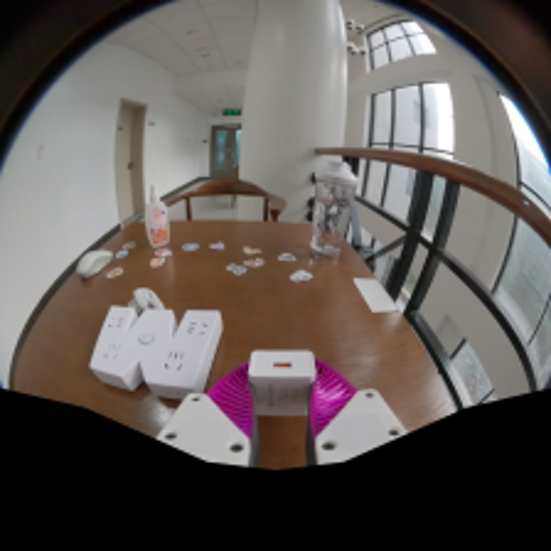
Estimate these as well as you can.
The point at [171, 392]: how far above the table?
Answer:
1.8 cm
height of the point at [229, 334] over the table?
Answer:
0.0 cm
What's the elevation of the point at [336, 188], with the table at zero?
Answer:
15.8 cm
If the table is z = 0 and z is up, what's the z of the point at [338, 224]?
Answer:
8.6 cm
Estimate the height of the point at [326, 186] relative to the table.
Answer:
15.8 cm
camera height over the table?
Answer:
20.6 cm
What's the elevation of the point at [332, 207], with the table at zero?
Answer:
11.9 cm
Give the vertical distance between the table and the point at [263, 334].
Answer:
0.0 cm
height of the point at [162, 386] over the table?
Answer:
2.9 cm
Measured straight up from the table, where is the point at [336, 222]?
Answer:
9.0 cm
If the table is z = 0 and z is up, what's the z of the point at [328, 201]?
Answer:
12.9 cm
